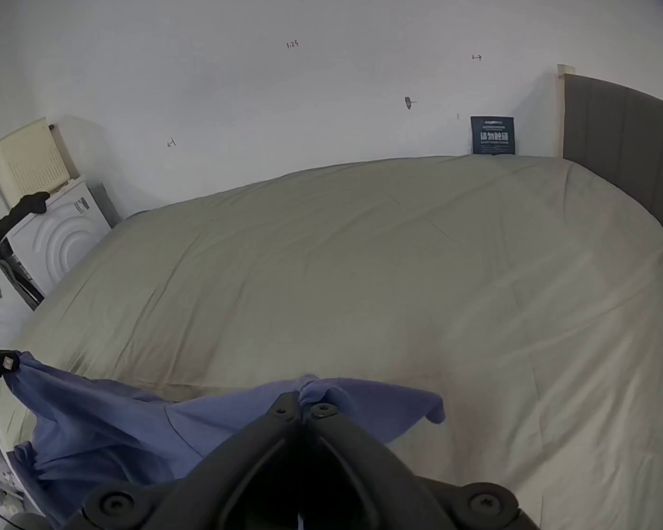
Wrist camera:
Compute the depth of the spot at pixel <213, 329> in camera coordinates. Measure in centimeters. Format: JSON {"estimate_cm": 37.0}
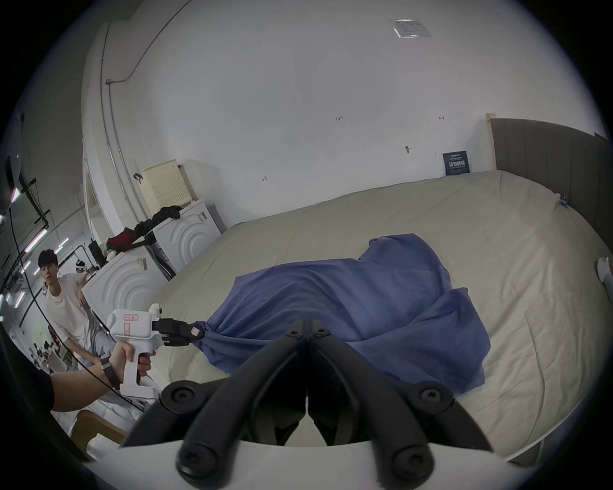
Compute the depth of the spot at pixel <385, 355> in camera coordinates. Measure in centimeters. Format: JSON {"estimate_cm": 20.3}
